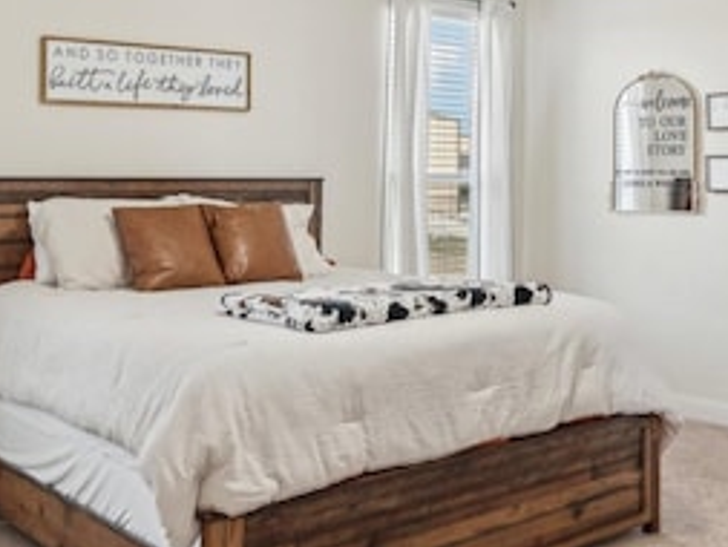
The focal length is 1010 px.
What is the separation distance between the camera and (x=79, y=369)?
3032 millimetres

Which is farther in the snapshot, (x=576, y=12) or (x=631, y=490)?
(x=576, y=12)

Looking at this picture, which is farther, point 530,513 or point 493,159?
point 493,159

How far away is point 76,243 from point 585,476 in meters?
2.09

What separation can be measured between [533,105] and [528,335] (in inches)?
126

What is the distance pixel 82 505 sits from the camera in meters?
3.09

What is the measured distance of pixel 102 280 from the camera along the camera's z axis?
391cm

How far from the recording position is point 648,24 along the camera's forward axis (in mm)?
5498

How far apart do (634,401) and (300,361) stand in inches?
53.9

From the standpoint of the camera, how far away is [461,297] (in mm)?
3327

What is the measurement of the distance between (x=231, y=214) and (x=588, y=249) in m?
2.53

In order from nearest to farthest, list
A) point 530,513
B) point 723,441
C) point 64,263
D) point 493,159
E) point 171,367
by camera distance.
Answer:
point 171,367, point 530,513, point 64,263, point 723,441, point 493,159

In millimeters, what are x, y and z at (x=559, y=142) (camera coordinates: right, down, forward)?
(1184, -794, 6029)

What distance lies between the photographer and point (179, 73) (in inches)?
185

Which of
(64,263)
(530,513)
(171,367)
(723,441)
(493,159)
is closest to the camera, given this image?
(171,367)

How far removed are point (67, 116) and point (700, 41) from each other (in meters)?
3.26

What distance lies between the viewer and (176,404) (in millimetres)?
2509

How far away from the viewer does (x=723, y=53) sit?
5.18 metres

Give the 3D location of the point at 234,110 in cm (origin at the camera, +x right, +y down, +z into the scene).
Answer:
(-63, -80, 491)

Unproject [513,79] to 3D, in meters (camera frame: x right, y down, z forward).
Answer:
(0.92, -1.19, 6.07)

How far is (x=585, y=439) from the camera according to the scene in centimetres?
341

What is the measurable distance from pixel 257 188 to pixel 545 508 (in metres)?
2.28

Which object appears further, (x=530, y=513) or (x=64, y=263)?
(x=64, y=263)
